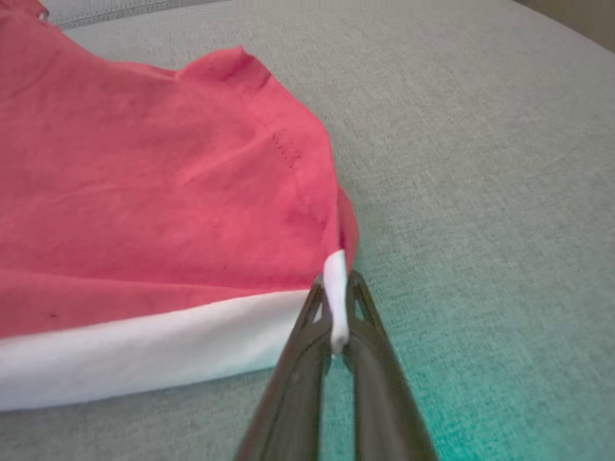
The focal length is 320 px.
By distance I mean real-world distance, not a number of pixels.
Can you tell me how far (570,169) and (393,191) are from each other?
0.092 m

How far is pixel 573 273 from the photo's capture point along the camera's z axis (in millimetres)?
117

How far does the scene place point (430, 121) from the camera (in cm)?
17.6

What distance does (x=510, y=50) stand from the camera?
220 mm

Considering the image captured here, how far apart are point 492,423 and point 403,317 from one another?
4.3 centimetres

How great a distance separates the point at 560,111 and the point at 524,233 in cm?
10.1

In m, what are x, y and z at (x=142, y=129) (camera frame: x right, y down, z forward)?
(-0.081, -0.050, 0.167)

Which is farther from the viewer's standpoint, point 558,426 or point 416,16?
point 416,16

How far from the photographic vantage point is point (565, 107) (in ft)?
0.581

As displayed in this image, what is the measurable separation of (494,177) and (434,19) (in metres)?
0.184

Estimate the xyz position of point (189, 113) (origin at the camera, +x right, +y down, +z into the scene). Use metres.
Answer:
(-0.059, -0.059, 0.170)

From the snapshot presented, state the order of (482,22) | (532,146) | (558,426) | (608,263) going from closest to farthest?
(558,426)
(608,263)
(532,146)
(482,22)

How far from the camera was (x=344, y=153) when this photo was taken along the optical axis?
0.545ft

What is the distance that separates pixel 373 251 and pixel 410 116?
96 mm

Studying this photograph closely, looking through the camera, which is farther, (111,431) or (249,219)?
(249,219)

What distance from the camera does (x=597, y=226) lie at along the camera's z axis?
0.422 ft

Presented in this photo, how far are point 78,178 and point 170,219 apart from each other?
0.054m

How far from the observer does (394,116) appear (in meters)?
0.182

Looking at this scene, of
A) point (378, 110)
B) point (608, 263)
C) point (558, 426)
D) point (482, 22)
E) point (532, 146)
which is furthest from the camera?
point (482, 22)

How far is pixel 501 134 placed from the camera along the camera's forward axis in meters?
0.165

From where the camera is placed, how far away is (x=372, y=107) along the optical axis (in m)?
0.188

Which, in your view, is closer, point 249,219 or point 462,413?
point 462,413

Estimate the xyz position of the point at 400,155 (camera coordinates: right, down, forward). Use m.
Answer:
(0.048, -0.038, 0.161)
